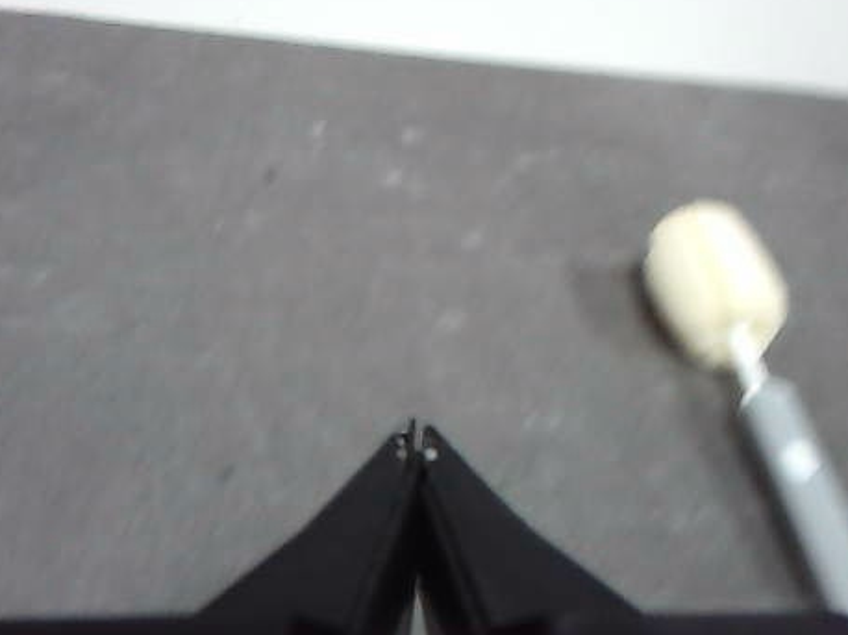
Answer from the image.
(1) If the left and right halves of the photo were swapped, would the sponge end up in the left half? Answer in JSON.
Solution: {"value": "yes"}
(2) In a left-right mirrored copy of this photo, which side shows the sponge, left or right? Answer in JSON.
Solution: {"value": "left"}
